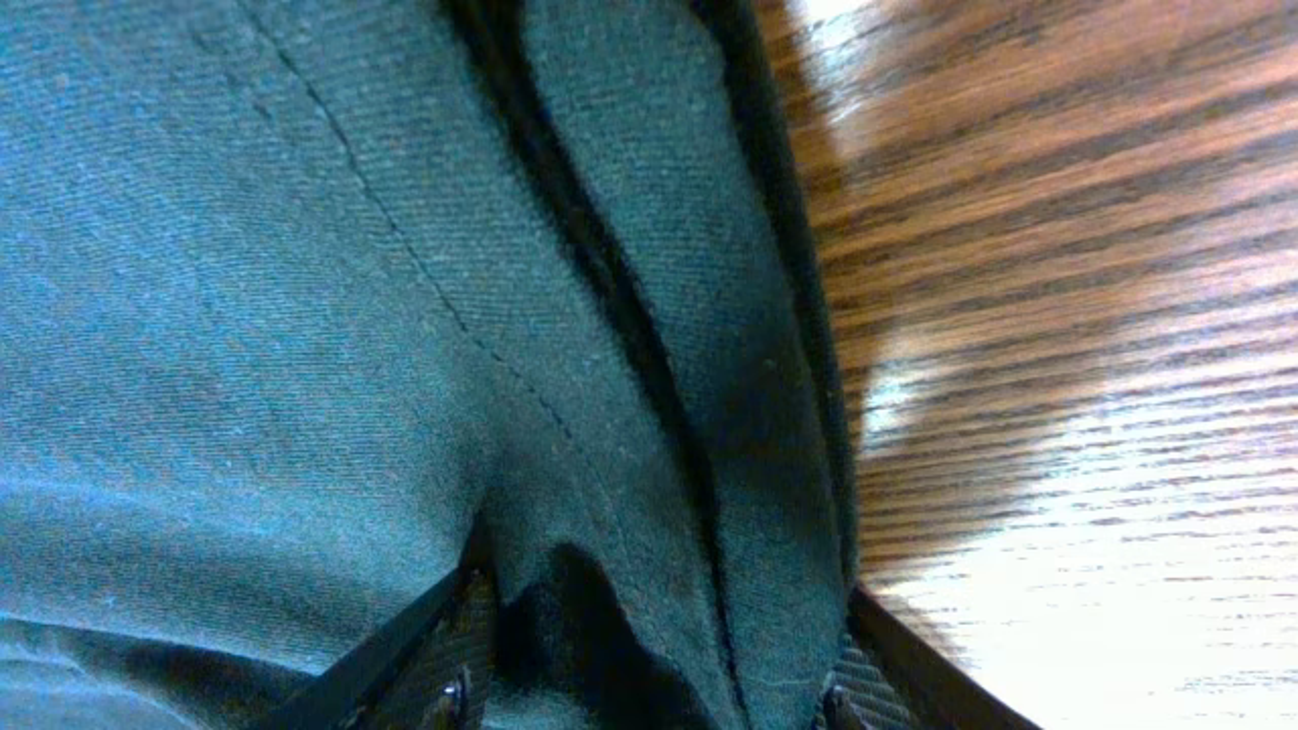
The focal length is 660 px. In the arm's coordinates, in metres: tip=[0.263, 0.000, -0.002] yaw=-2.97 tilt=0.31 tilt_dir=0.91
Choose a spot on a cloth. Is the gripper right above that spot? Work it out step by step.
Cloth: at (317, 374)
Where the gripper would land: (641, 603)
Error right in the image ≈ -0.045 m
Error up in the image ≈ 0.031 m
Image right, in the arm's axes = (cos(yaw), sin(yaw)) = (cos(-2.97), sin(-2.97)) = (-0.985, -0.171)
Image up, in the arm's axes = (-sin(yaw), cos(yaw)) = (0.171, -0.985)
Move = error right × image right + error up × image up = -0.045 × (-0.985, -0.171) + 0.031 × (0.171, -0.985) = (0.050, -0.023) m
Target = tip + move = (0.263, 0.000) + (0.050, -0.023) = (0.313, -0.023) m
Distance to move = √(0.050² + (-0.023)²) = 0.055 m
Lined up (within 0.02 m)? 0.055 ≥ 0.02, so no
